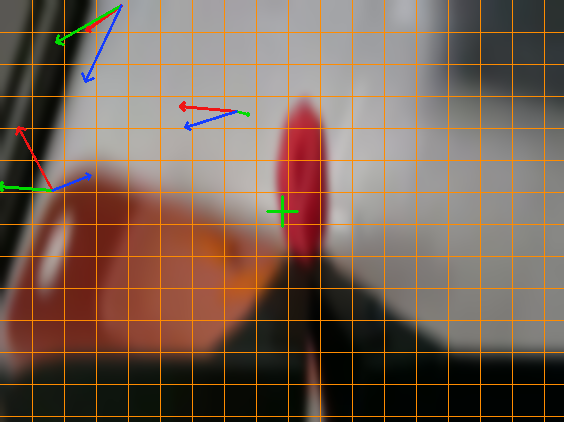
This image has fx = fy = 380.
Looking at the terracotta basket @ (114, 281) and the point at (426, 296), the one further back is the terracotta basket @ (114, 281).
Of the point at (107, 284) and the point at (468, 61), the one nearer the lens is the point at (468, 61).
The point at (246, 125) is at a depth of 303 mm.
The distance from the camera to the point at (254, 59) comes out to 306 mm.
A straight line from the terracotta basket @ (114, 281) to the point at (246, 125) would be 171 mm long.
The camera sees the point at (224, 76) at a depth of 311 mm.
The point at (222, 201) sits 302 mm from the camera.
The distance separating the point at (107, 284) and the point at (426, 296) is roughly 251 mm.
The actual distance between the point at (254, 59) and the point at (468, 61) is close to 157 mm.
